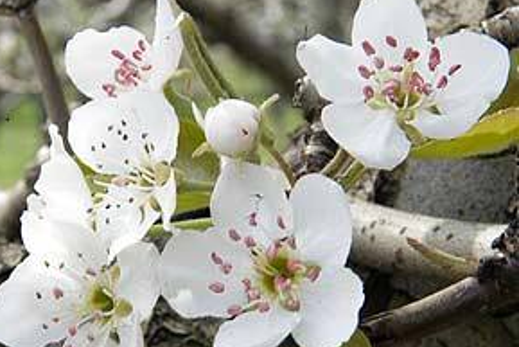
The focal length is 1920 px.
The white petal located at (124, 132) appears at a camera distance of 31.6 cm.
The real-world length of the white petal located at (124, 132) comes to approximately 1.8 cm.
For the flower center located at (266, 275) versus the small twig located at (45, 71), the deeper object is the small twig.
From one end to the other, the flower center located at (266, 275) is roughly 1.8 cm.
